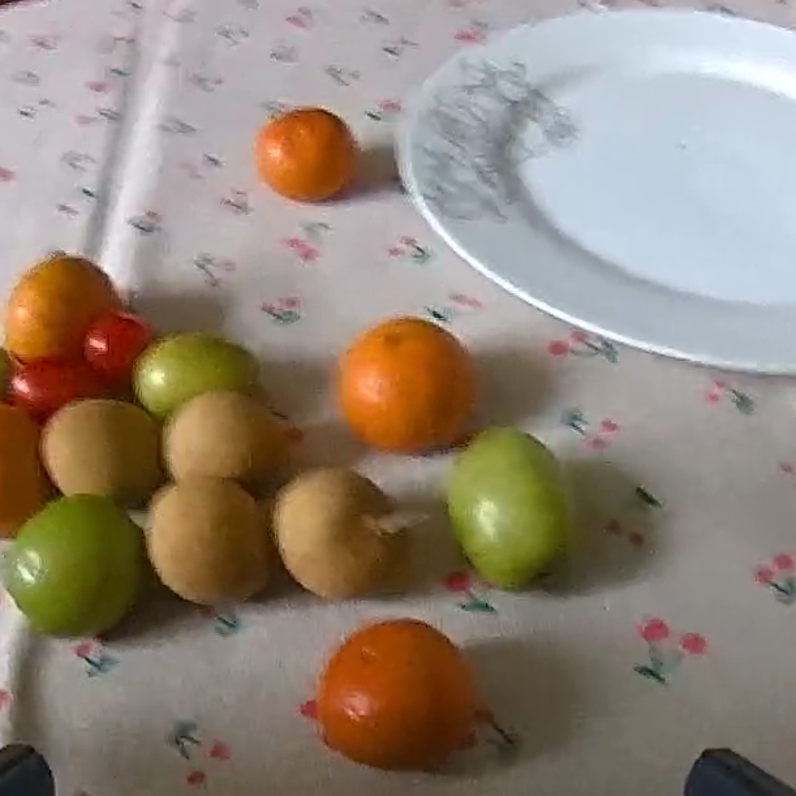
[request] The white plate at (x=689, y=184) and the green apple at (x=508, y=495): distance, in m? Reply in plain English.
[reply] Best guess: 0.152 m.
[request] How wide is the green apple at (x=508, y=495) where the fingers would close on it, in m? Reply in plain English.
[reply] Just about 0.025 m.
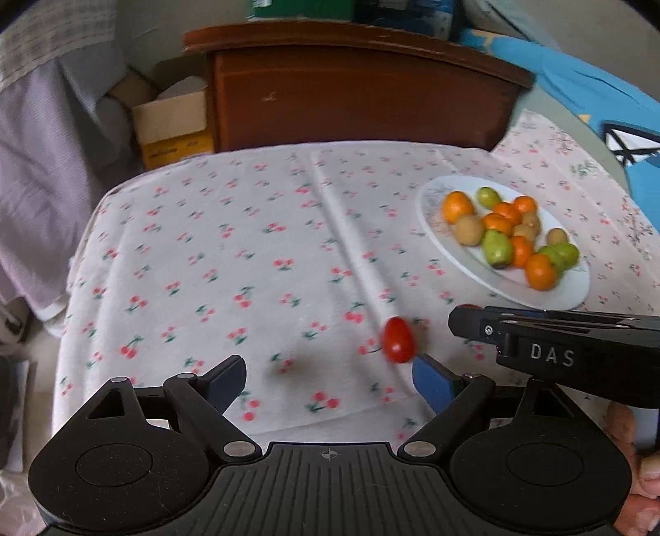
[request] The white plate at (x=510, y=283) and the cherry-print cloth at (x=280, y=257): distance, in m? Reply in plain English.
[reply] Best guess: 0.186 m.
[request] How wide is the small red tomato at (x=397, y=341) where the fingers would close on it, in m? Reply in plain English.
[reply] Just about 0.019 m.
